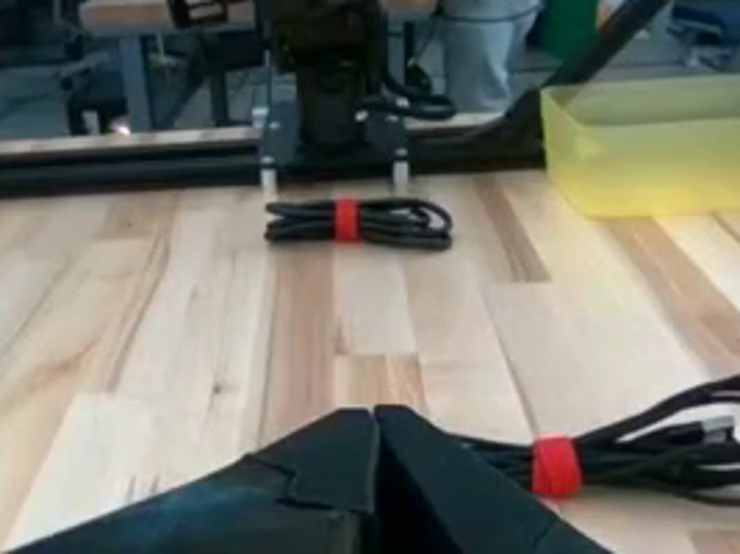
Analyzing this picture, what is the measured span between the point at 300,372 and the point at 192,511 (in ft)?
1.29

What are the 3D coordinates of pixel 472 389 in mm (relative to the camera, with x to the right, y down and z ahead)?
(48, 55, 443)

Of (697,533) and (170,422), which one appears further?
(170,422)

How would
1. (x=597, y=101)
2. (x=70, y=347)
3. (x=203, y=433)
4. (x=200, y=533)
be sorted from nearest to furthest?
(x=200, y=533)
(x=203, y=433)
(x=70, y=347)
(x=597, y=101)

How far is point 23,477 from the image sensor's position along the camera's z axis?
382mm

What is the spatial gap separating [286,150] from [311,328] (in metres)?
0.27

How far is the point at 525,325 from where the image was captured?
0.50 metres

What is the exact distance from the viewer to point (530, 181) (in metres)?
0.72

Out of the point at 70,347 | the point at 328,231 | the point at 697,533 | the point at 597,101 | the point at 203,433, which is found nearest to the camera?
the point at 697,533

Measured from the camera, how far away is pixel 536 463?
36.0cm

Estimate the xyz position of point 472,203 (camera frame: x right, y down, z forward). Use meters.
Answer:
(0.074, -0.054, 0.681)

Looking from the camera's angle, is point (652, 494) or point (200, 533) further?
point (652, 494)

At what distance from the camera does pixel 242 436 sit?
1.344ft

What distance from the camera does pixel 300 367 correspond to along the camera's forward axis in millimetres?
464

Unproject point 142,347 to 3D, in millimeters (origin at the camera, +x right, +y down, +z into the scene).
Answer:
(-126, 39, 487)

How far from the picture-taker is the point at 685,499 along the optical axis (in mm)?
364

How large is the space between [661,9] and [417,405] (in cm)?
42.4

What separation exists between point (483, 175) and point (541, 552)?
2.250 ft

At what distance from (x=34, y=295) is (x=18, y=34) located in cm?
406.1

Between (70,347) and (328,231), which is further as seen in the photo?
(328,231)

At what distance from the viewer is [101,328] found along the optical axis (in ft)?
1.67

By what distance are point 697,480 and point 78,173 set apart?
0.56 m

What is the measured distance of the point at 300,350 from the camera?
0.48 meters
